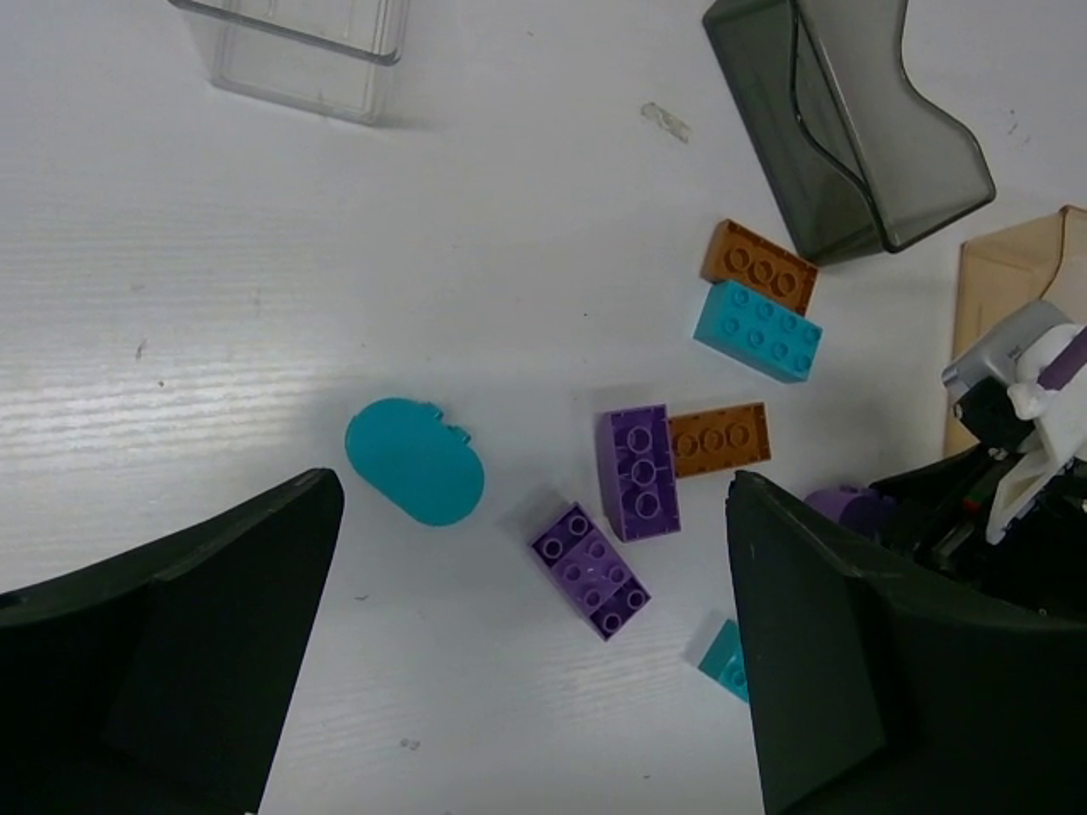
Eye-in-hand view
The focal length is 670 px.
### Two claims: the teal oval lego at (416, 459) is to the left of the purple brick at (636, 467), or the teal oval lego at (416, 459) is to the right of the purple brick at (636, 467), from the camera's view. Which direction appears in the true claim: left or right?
left

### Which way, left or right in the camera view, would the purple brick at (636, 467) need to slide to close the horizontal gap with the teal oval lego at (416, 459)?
left

